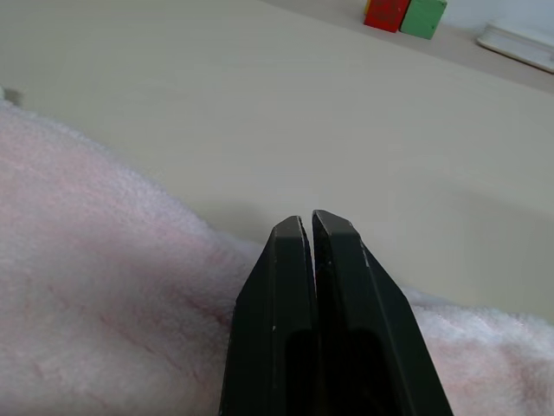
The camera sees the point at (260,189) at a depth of 14 cm.
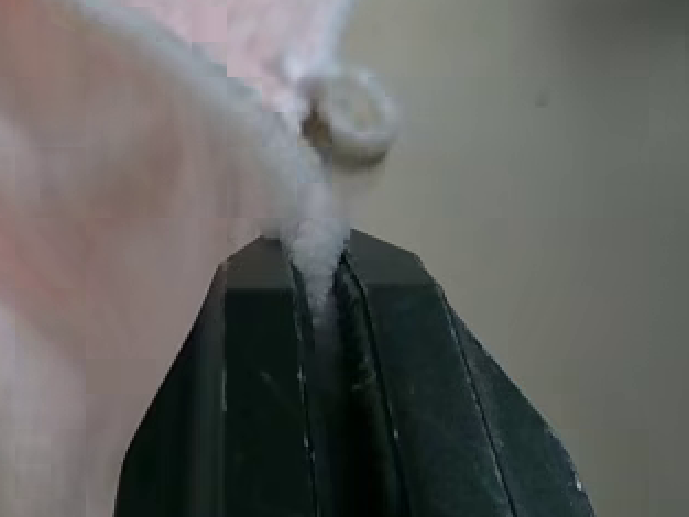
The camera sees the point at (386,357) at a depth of 7 cm.
